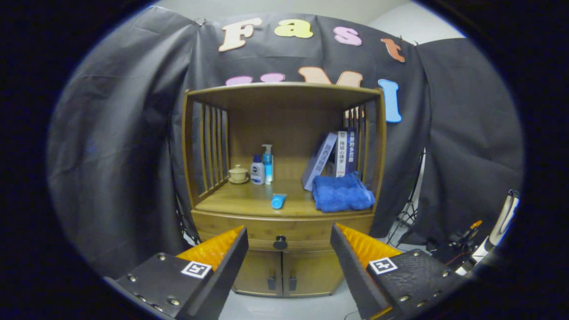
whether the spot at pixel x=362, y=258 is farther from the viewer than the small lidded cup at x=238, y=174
no
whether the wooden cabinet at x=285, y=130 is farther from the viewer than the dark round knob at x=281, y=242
yes
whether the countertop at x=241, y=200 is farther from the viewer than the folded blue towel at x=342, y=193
yes
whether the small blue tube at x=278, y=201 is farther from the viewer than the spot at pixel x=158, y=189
no
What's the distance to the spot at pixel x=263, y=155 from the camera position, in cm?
67 cm
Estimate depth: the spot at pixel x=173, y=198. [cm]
70 cm
